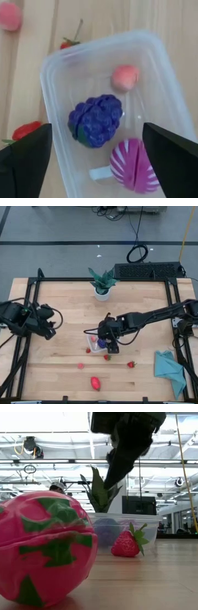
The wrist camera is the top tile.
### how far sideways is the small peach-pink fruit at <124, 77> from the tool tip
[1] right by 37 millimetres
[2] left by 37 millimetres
[1] right by 37 millimetres

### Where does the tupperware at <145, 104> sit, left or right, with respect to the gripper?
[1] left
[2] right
[2] right

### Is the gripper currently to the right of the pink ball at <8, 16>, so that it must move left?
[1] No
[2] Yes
[2] Yes

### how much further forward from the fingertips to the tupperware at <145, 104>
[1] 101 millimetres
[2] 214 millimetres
[1] 101 millimetres

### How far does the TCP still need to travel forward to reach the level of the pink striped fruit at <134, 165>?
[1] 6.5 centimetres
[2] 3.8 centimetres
[2] 3.8 centimetres

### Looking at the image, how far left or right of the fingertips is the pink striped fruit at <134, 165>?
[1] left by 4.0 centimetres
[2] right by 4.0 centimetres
[2] right by 4.0 centimetres

